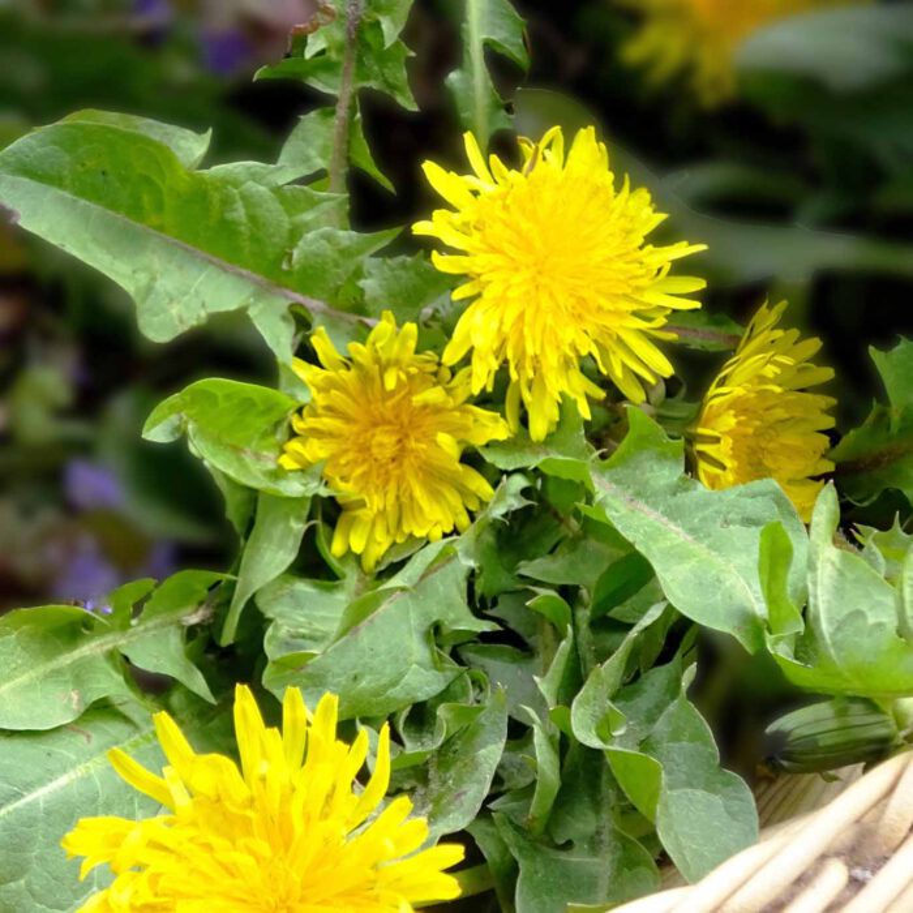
Between pixel column 215, row 90 and the green jagged leaf near column 694, row 531, the object deeper in the scene is pixel column 215, row 90.
Along the camera's viewing axis, the yellow dandelion flower near column 554, row 274 is 25.2 cm out.
Pixel column 515, row 658 has a depth from the camera of 25.7 cm.
The depth of the green flower bud is 23.6 cm.
The distance from the camera to pixel column 478, row 329 is 25.0 cm.
